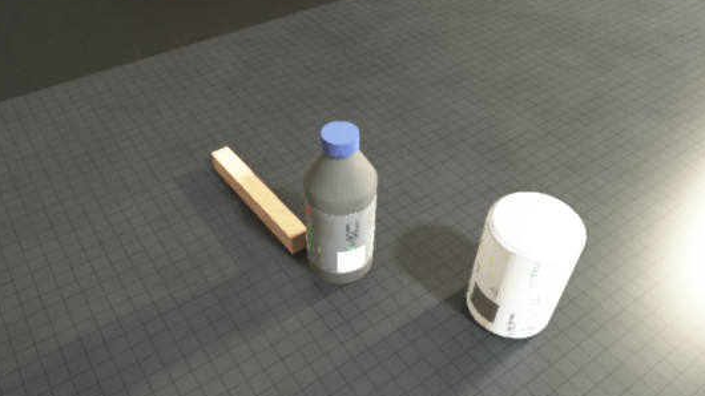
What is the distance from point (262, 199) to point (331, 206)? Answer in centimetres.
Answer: 14 cm
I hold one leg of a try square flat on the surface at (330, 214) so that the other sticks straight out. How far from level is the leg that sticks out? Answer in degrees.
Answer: 0°
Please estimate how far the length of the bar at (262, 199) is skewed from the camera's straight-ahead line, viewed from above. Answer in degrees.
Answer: 39°
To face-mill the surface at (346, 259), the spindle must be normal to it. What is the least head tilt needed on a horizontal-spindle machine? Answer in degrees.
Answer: 0°
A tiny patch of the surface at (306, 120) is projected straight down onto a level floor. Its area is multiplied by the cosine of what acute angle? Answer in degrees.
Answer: 0°
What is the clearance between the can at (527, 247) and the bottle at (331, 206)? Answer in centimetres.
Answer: 9 cm
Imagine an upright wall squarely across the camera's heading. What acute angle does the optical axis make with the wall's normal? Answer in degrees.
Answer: 44°
